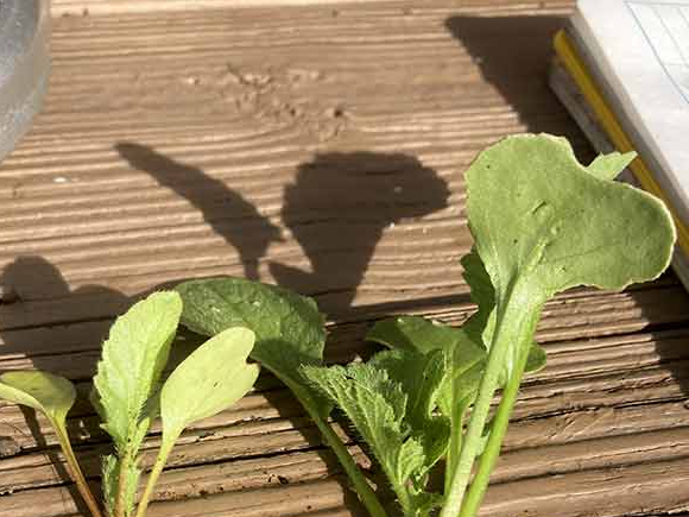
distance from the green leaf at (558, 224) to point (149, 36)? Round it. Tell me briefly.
Best guess: 5 inches.
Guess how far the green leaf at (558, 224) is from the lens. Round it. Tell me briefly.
8 inches.
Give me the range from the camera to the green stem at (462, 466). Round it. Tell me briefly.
I'd say 8 inches.
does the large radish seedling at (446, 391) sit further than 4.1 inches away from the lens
yes
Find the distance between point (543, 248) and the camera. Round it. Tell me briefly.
8 inches.
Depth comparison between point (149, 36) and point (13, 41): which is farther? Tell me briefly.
My answer is point (149, 36).
